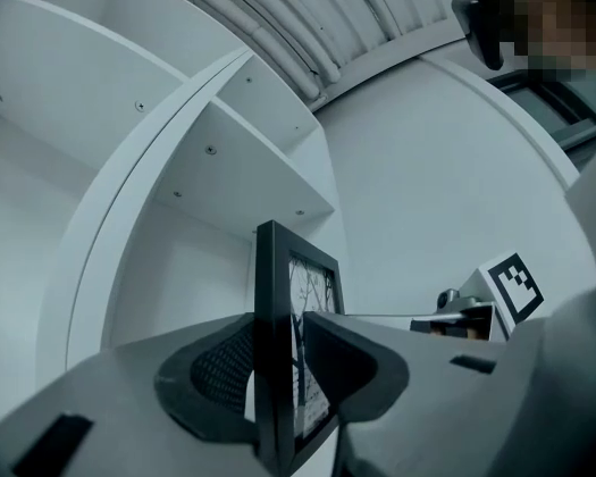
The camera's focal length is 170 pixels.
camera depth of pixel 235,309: 13 inches
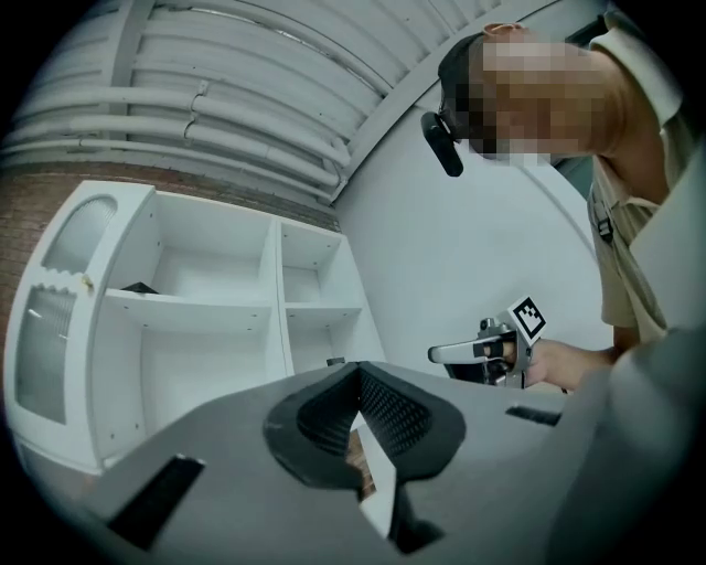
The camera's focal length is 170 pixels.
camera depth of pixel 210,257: 21 inches
